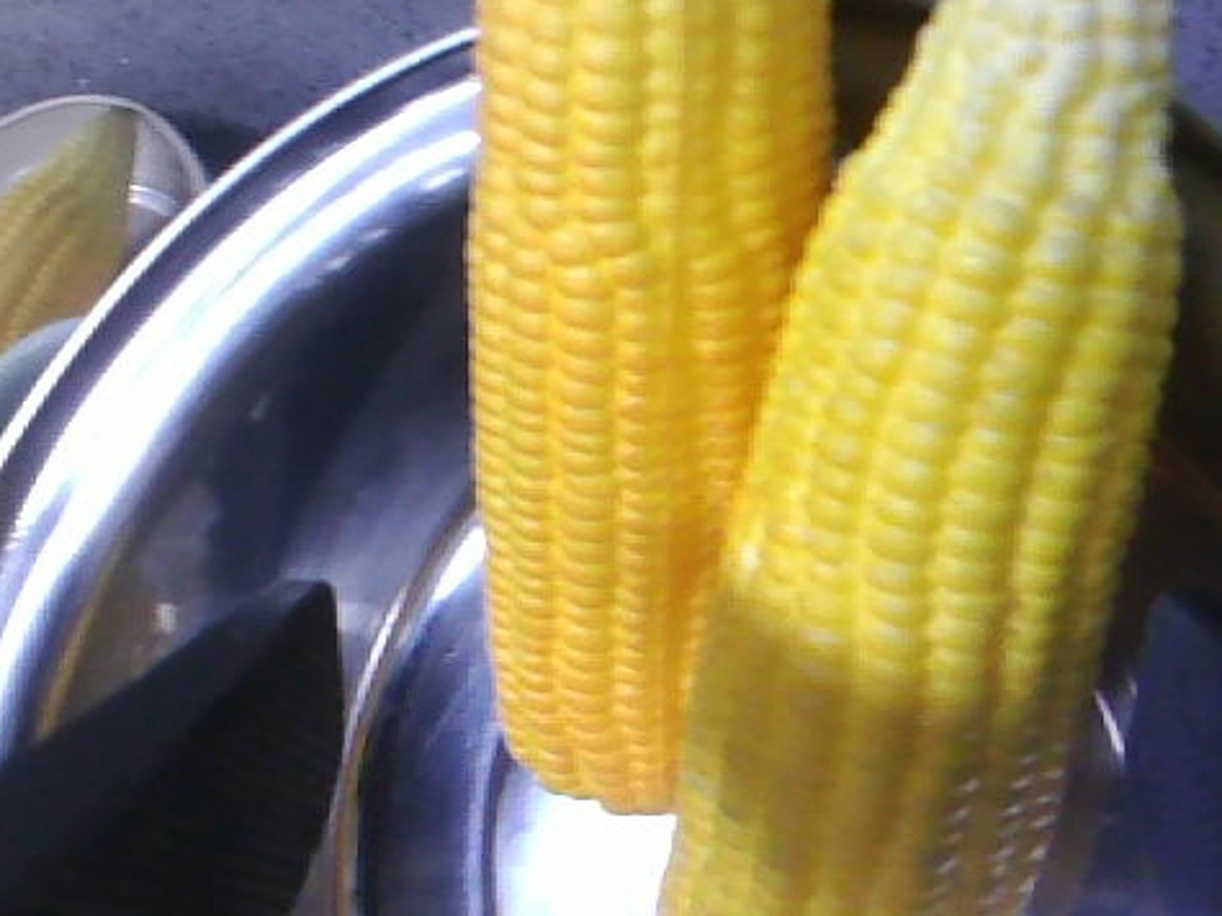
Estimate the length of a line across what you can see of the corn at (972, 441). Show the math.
Actual size ≈ 4.4 cm
Edge pixels: (767, 392), (1142, 482)
Apparent size = √((1142 - 767)² + (482 - 392)²) = 386 px
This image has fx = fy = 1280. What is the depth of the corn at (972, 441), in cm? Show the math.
Depth = focal length × actual size / apparent size = 1280 × 4.4 / 386 = 14.6 cm
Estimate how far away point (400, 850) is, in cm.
23.2
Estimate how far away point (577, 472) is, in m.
0.177
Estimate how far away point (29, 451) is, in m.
0.217
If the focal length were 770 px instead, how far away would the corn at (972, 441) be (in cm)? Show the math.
Depth = focal length × actual size / apparent size = 770 × 4.4 / 386 = 8.8 cm
